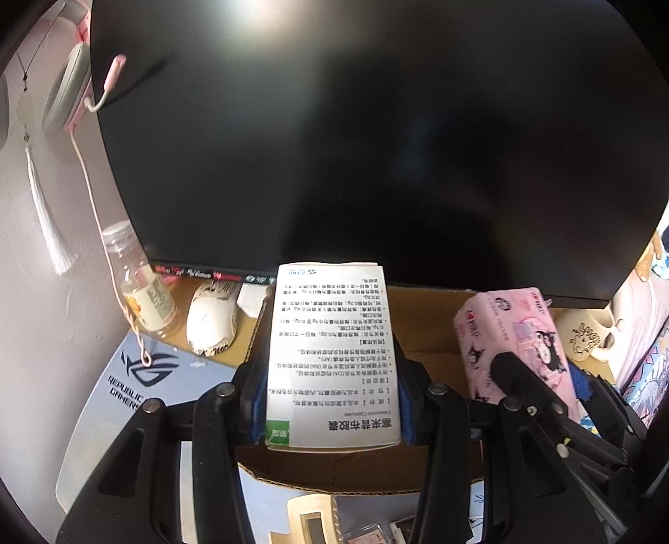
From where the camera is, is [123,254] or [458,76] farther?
[123,254]

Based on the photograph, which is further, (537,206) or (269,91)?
(537,206)

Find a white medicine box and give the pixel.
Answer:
(330, 356)

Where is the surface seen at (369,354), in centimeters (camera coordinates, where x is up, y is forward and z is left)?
(-2.8, 8.7, -1.4)

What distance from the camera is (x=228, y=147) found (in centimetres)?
14.3

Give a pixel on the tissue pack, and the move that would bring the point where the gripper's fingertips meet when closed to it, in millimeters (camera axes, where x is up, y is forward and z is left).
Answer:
(510,331), offset (4, -16, -99)

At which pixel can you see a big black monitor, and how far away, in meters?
(356, 126), 0.130 meters

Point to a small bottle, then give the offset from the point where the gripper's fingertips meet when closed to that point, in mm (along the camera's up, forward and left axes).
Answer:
(144,293), offset (14, 103, 207)

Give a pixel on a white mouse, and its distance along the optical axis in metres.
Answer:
(211, 320), 0.268 metres

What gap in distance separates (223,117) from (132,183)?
10.9 centimetres

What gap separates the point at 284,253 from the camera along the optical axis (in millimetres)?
204

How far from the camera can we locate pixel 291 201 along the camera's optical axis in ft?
0.56

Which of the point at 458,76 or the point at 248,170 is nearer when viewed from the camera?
the point at 458,76

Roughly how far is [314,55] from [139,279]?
0.27 meters

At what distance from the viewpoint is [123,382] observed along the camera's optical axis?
0.706 feet

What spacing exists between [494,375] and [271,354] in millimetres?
115

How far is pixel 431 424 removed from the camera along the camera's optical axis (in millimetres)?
66

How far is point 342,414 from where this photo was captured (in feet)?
0.25

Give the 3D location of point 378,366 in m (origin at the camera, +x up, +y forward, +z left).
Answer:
(-0.032, 0.085, -0.016)

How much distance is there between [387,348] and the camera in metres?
0.09

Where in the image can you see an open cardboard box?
[335,473]

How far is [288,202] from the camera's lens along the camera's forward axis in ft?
0.56

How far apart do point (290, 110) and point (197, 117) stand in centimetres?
6.2
